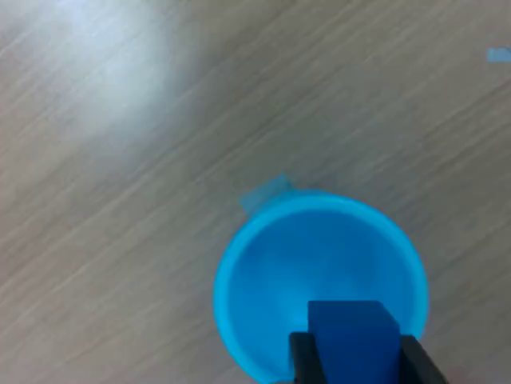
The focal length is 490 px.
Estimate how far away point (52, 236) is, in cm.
30.4
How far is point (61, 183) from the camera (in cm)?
29.9
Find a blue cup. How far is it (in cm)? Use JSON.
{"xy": [311, 246], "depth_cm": 29.3}
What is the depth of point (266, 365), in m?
0.243
